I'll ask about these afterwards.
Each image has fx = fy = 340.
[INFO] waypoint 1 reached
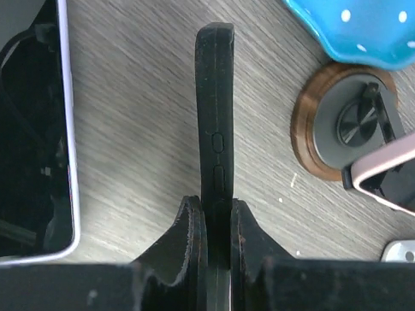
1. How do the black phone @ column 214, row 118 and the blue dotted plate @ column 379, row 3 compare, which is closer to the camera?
black phone
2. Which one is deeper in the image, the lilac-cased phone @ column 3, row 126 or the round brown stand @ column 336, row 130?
round brown stand
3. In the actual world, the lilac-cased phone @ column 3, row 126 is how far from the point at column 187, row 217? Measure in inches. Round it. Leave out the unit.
4
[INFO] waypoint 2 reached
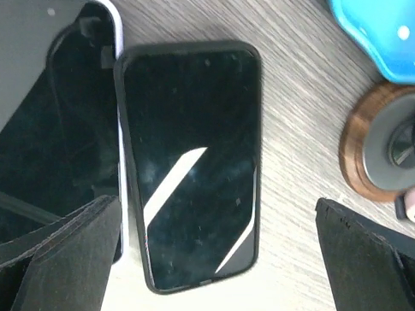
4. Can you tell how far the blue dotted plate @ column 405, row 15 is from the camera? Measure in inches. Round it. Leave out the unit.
8
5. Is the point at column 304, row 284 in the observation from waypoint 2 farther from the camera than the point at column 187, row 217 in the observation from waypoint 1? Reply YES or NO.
YES
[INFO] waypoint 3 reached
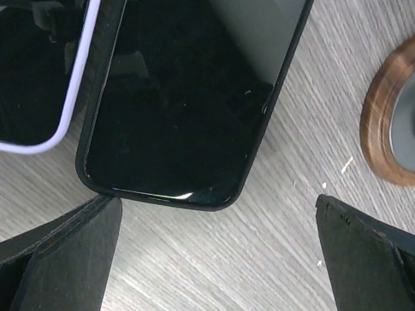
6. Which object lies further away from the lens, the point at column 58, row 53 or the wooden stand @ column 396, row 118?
wooden stand @ column 396, row 118
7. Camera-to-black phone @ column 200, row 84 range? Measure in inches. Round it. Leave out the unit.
5
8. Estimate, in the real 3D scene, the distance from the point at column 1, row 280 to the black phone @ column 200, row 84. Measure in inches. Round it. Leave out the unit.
4
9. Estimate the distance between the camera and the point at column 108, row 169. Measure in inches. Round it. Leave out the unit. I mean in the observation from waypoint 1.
8
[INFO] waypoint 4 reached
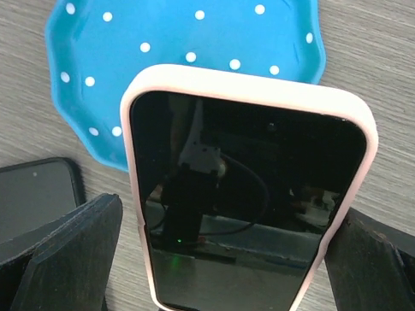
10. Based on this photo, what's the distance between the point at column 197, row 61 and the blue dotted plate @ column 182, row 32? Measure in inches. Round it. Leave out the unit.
1
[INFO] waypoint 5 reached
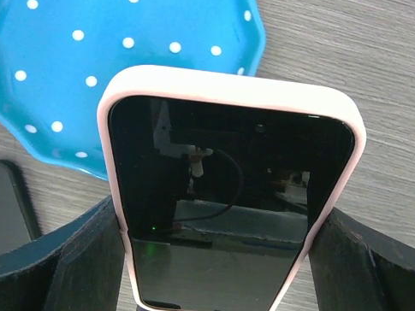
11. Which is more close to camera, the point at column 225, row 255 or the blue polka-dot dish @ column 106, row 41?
point at column 225, row 255
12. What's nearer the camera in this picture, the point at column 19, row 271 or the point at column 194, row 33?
point at column 19, row 271
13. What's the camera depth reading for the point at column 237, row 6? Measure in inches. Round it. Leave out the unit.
9
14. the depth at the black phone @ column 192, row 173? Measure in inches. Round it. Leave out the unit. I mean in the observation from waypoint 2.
8
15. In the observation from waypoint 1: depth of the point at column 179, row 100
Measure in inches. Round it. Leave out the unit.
8
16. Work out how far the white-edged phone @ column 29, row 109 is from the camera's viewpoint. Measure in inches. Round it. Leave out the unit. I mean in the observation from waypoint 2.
6
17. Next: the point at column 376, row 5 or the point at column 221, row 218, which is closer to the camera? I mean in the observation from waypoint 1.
point at column 221, row 218
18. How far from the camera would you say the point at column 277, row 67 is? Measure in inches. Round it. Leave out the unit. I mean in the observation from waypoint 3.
6
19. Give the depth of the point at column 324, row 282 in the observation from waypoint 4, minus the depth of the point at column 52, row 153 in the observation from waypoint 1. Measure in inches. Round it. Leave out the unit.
3
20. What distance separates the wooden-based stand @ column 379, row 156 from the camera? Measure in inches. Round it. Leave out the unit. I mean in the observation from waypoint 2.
9
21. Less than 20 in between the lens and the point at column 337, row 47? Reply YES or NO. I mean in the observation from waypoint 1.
YES
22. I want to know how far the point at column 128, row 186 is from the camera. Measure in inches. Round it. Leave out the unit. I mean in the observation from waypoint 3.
6
